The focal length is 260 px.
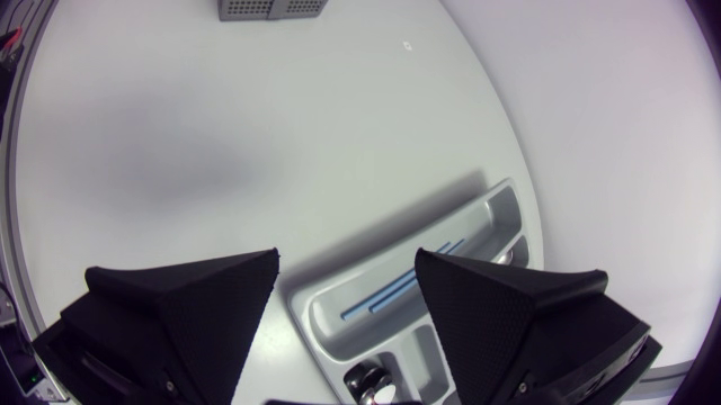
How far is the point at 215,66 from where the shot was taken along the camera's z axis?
230 millimetres

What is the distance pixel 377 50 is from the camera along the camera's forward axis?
1.143ft

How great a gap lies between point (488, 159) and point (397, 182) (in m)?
0.234

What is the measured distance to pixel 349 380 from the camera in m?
0.206

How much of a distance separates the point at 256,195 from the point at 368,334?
178 mm

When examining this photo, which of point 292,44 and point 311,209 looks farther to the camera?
point 292,44

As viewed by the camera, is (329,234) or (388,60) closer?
(329,234)

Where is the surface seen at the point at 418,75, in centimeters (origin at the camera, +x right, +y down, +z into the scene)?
(11.1, -18.6, 37.8)

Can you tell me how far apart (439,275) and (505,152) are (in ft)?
1.611

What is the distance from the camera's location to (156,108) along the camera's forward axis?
0.193 m

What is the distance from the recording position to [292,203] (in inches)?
9.56

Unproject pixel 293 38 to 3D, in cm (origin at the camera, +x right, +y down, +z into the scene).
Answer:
(-7.3, -19.5, 28.4)

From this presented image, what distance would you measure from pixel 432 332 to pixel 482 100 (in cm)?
45.5

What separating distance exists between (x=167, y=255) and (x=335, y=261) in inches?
6.40

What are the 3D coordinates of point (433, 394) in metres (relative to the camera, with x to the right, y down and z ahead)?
(0.104, 0.257, 0.232)

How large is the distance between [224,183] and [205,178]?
19 mm

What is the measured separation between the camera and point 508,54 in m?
0.463

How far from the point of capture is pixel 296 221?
24.1 cm

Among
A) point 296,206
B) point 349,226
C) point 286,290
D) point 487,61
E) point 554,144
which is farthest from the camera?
point 487,61

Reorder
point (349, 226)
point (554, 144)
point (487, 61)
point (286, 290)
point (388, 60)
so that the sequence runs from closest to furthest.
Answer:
1. point (286, 290)
2. point (349, 226)
3. point (388, 60)
4. point (554, 144)
5. point (487, 61)

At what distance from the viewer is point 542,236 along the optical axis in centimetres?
53.2

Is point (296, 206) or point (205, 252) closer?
point (205, 252)

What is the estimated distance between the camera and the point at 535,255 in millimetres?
461
